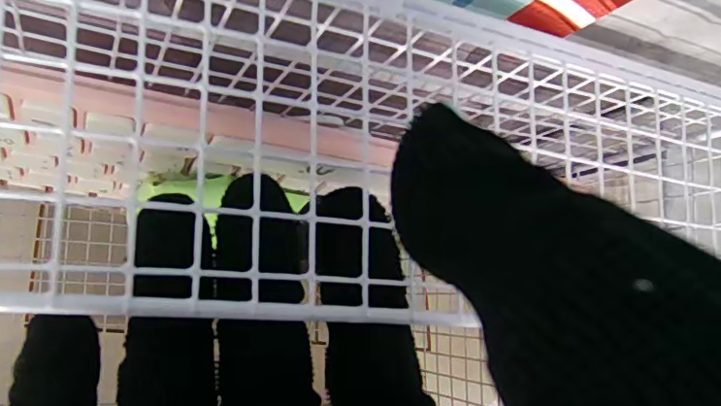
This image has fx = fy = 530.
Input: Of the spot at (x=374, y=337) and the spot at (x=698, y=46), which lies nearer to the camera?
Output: The spot at (x=374, y=337) is in front.
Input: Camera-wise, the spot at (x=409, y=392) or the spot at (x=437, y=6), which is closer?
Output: It looks like the spot at (x=409, y=392) is nearer.
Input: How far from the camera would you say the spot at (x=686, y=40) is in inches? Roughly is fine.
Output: Depth: 8 inches.
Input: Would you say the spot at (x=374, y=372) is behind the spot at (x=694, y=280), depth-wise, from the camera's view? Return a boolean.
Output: true
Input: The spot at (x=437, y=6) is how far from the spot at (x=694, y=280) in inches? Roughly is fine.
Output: About 5 inches apart.
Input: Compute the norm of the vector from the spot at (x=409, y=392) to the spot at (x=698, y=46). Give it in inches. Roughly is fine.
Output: Close to 6 inches.
